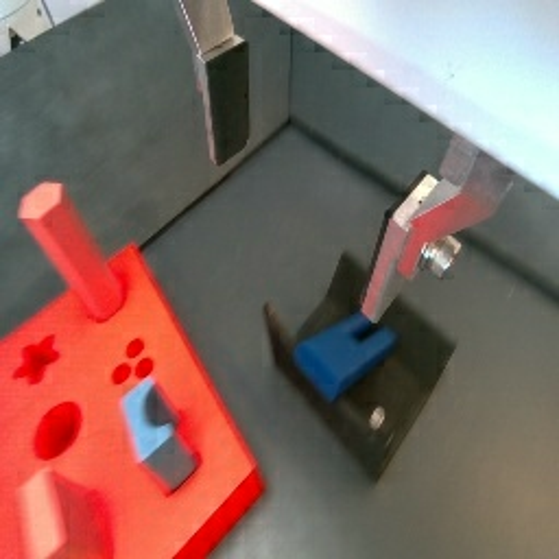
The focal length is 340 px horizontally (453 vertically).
**ok so the spot at column 276, row 140 and the spot at column 319, row 418, which one is further away from the camera in this shot**
Ranking the spot at column 276, row 140 and the spot at column 319, row 418 by depth, the farther comes out as the spot at column 276, row 140.

**Would the spot at column 381, row 337 be farther from the viewpoint than the spot at column 407, row 53? Answer yes or no.**
yes

**Estimate the real-world distance between the spot at column 230, row 116 and the spot at column 319, row 418.**
Between the spot at column 230, row 116 and the spot at column 319, row 418, the distance is 21.6 centimetres.

**Distance between the spot at column 221, row 182 and the spot at column 407, row 53 please**
The estimated distance from the spot at column 407, row 53 to the spot at column 221, row 182 is 41.9 centimetres.

**The spot at column 343, row 370 nearer to the lens than the spot at column 221, row 182? Answer yes or no.**
yes

